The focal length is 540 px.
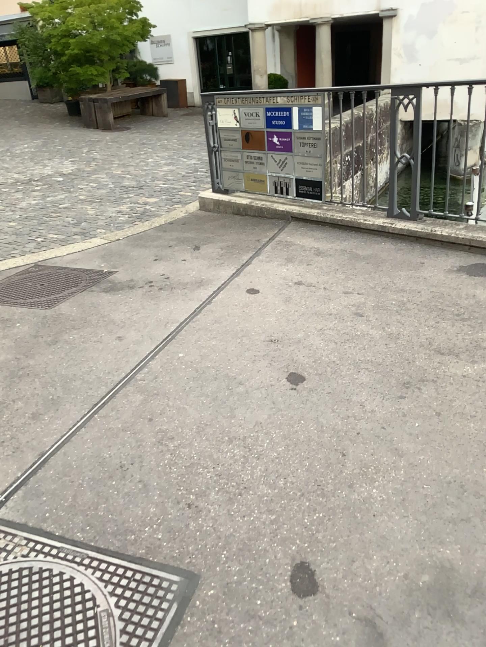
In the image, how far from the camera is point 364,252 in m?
4.10

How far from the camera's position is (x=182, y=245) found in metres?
4.65

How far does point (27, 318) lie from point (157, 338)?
1007 mm

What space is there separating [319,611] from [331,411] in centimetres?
93

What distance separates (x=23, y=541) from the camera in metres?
1.76

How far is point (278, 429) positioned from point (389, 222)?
2737 mm

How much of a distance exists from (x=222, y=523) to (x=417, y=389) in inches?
43.2

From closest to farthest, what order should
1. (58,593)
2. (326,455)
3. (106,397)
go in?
1. (58,593)
2. (326,455)
3. (106,397)

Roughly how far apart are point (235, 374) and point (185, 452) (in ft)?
1.97

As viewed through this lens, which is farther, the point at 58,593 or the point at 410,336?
the point at 410,336

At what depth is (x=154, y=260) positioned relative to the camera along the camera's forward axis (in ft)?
14.3

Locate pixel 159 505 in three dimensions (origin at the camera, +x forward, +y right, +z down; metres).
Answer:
(1.87, -0.29, 0.64)

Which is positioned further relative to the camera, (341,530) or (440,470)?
(440,470)

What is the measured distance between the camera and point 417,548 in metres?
1.62

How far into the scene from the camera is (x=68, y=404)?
2.47m

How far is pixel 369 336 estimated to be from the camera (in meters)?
2.86

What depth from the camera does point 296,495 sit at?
6.12 feet

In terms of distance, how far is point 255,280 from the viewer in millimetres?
3717

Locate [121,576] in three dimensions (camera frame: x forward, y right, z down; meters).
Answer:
(1.61, -0.37, 0.76)

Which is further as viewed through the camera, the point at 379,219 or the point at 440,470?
the point at 379,219

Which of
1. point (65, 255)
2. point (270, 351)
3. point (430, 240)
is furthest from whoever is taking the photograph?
point (65, 255)

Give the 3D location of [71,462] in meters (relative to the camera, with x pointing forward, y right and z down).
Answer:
(2.10, -0.68, 0.55)

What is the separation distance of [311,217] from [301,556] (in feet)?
12.4
